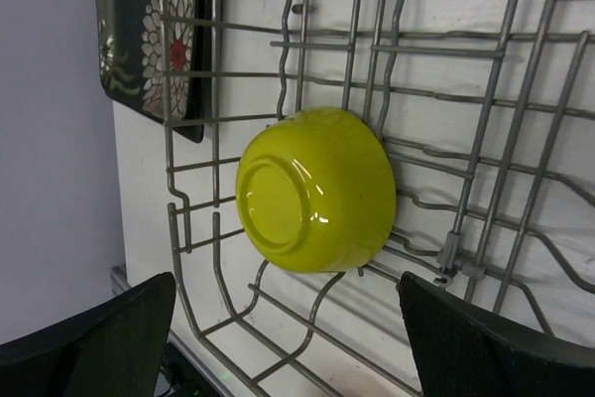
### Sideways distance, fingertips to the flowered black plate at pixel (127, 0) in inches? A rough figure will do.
left: 6 in

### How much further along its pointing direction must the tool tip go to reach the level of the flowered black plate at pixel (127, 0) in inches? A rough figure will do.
13 in

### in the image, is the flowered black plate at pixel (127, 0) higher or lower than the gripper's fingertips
higher

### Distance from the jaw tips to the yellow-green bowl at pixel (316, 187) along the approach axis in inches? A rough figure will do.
3 in

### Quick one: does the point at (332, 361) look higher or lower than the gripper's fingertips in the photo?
lower

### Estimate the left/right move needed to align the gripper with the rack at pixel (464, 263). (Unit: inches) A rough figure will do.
right: 4 in

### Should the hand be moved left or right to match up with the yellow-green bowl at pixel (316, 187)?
right

